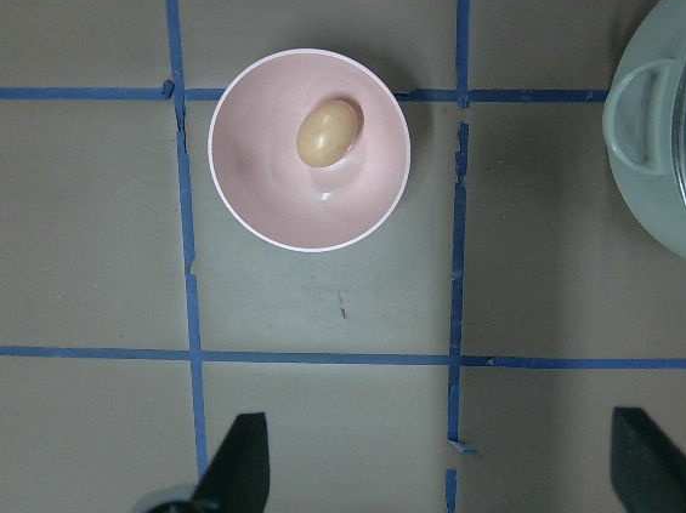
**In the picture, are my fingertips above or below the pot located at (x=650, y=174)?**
Below

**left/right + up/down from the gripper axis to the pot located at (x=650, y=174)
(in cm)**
Right by 15.6 centimeters, up by 6.8 centimeters

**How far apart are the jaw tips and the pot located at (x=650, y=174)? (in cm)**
Approximately 27.4 centimeters

